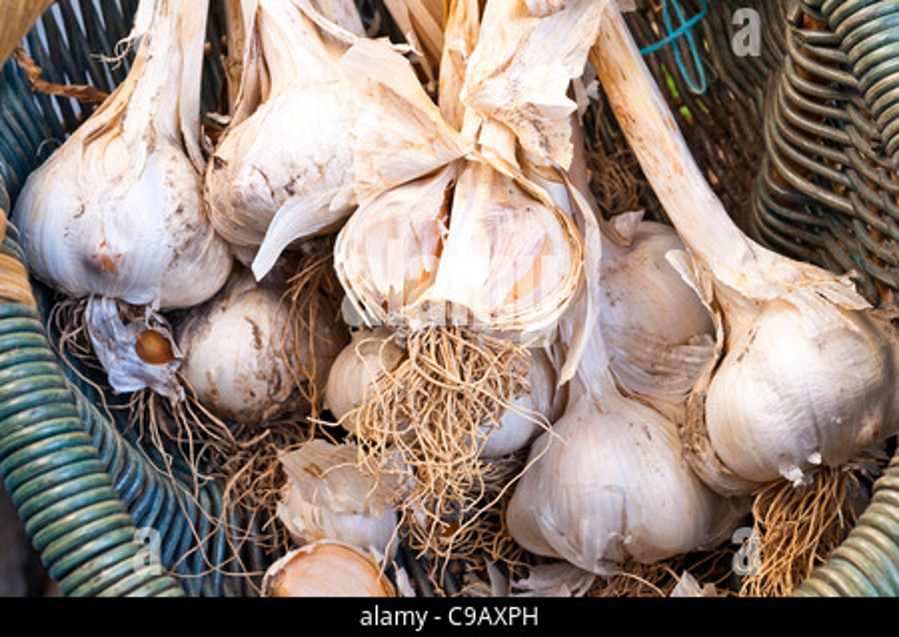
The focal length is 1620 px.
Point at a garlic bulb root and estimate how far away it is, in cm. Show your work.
Position in the image: (440, 426)
Endpoints: (410, 544), (462, 328)
Size in the image = √((462 - 410)² + (544 - 328)²) = 222 px
Physical size ≈ 5.2 cm
Depth = focal length × physical size / size in the image = 1620 × 5.2 / 222 = 37.9 cm
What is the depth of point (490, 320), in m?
0.370
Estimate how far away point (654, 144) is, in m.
0.410
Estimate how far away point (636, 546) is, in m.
0.401
